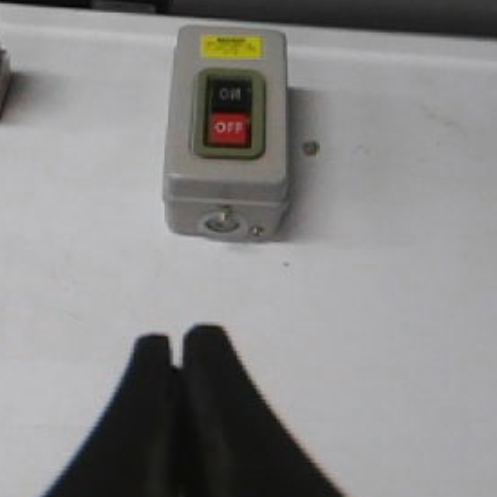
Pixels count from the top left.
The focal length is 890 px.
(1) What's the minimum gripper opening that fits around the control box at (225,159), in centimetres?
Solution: The width of the control box at (225,159) is 5.6 cm.
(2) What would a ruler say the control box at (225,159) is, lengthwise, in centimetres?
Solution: The overall length of the control box at (225,159) works out to 10.8 cm.
